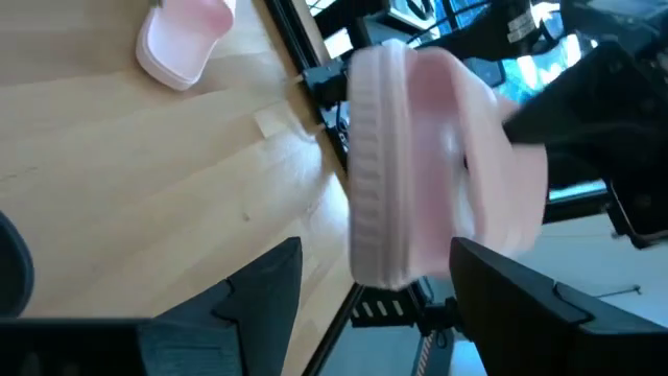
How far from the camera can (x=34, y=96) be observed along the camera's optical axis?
309mm

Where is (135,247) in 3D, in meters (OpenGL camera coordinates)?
(-0.212, -0.058, -0.352)

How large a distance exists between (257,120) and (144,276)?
11.78 inches

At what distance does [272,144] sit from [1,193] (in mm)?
354

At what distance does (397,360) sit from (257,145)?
2185mm

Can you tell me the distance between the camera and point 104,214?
0.335 meters

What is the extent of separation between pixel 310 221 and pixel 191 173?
0.240 meters

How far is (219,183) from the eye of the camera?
1.521 feet

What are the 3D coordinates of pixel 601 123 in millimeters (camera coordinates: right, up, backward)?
(142, 36, -179)

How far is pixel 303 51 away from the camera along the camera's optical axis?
71.3 cm

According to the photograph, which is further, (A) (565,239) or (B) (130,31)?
(A) (565,239)

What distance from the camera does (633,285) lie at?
2816mm

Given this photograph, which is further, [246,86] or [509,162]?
[246,86]

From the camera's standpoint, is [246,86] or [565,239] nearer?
[246,86]

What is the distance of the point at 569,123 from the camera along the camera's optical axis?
0.180 meters

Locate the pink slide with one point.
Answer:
(419, 179)

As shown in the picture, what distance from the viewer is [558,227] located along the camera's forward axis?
2942 mm

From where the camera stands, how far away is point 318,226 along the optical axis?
2.065 feet
